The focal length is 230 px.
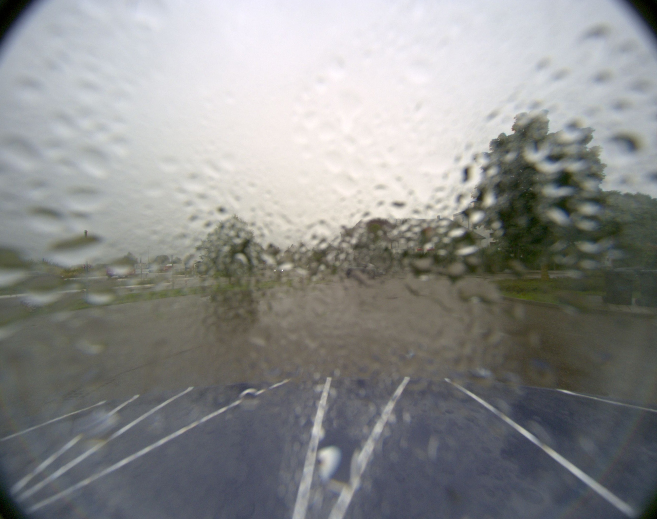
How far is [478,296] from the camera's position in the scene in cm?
933

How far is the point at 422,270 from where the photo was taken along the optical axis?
32.2 meters

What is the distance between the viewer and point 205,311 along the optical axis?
803 cm

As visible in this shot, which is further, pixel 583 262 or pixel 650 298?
pixel 583 262

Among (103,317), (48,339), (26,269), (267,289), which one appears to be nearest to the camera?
(48,339)

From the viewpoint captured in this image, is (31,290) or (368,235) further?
(368,235)

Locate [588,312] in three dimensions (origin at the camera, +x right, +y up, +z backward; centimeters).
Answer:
(667, -131, -596)

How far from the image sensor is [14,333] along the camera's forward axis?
5.69 meters

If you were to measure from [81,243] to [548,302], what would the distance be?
16434 mm

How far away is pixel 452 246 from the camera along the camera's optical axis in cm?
3260

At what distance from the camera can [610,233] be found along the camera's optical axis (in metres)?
16.5

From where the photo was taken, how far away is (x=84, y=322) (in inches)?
265

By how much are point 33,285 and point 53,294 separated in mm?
4358

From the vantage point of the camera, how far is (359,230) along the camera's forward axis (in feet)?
186

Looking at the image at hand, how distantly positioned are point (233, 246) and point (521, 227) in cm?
1655

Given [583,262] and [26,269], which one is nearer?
[583,262]

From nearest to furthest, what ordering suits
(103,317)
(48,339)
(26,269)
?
(48,339), (103,317), (26,269)

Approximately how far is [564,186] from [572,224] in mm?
1470

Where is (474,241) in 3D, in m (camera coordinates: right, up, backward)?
(35.05, 4.87, -55.73)

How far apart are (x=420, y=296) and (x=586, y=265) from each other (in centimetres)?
3323

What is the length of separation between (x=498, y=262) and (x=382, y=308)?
29.1m

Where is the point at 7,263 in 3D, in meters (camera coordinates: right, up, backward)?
(-47.10, -0.29, -33.72)

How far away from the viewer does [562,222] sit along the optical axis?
314 inches
